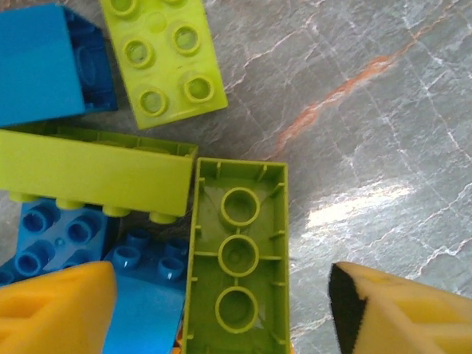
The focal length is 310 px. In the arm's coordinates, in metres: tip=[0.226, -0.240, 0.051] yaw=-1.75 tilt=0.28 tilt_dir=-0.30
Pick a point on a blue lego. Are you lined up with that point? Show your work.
Blue lego: at (37, 63)
Spot straight below the gripper: (218, 261)
Gap right in the image ~ -0.051 m
Gap up in the image ~ 0.065 m
Image right, in the arm's axes = (cos(yaw), sin(yaw)) = (cos(-1.75), sin(-1.75)) = (-0.178, -0.984)
Image up, in the arm's axes = (-sin(yaw), cos(yaw)) = (0.984, -0.178)
Move = gap right * image right + gap up * image up = -0.051 * (-0.178, -0.984) + 0.065 * (0.984, -0.178) = (0.073, 0.039) m
Target = tip + move = (0.226, -0.240) + (0.073, 0.039) = (0.299, -0.201) m
Distance to move = sqrt(0.073**2 + 0.039**2) = 0.083 m
Lined up (within 0.02 m)? 0.083 >= 0.02, so no
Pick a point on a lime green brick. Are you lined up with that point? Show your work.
Lime green brick: at (119, 172)
Spot straight below the gripper: (218, 261)
Gap right in the image ~ -0.030 m
Gap up in the image ~ 0.032 m
Image right, in the arm's axes = (cos(yaw), sin(yaw)) = (cos(-1.75), sin(-1.75)) = (-0.178, -0.984)
Image up, in the arm's axes = (-sin(yaw), cos(yaw)) = (0.984, -0.178)
Move = gap right * image right + gap up * image up = -0.030 * (-0.178, -0.984) + 0.032 * (0.984, -0.178) = (0.037, 0.024) m
Target = tip + move = (0.226, -0.240) + (0.037, 0.024) = (0.263, -0.216) m
Distance to move = sqrt(0.037**2 + 0.024**2) = 0.044 m
Lined up (within 0.02 m)? 0.044 >= 0.02, so no
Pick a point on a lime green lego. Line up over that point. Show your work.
Lime green lego: at (152, 9)
Spot straight below the gripper: (218, 261)
Gap right in the image ~ -0.019 m
Gap up in the image ~ 0.082 m
Image right, in the arm's axes = (cos(yaw), sin(yaw)) = (cos(-1.75), sin(-1.75)) = (-0.178, -0.984)
Image up, in the arm's axes = (-sin(yaw), cos(yaw)) = (0.984, -0.178)
Move = gap right * image right + gap up * image up = -0.019 * (-0.178, -0.984) + 0.082 * (0.984, -0.178) = (0.084, 0.004) m
Target = tip + move = (0.226, -0.240) + (0.084, 0.004) = (0.310, -0.236) m
Distance to move = sqrt(0.084**2 + 0.004**2) = 0.084 m
Already lined up (within 0.02 m)? 0.084 >= 0.02, so no
